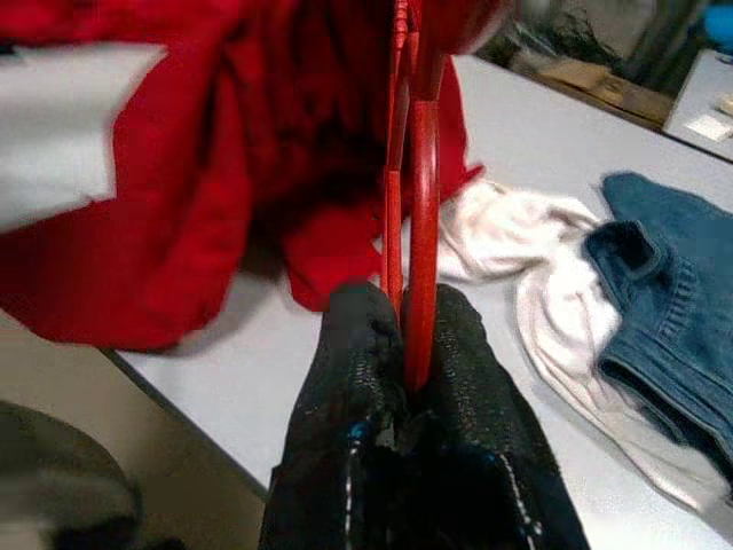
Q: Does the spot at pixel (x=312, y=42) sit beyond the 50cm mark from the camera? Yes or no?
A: No.
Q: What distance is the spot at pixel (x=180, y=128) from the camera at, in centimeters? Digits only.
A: 19.9
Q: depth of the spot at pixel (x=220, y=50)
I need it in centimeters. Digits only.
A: 19.9
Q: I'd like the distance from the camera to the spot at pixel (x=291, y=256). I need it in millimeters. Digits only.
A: 306
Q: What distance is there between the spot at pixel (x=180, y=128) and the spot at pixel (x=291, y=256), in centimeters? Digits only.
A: 12.2
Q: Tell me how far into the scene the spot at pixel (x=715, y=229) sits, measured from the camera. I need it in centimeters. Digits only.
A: 44.3
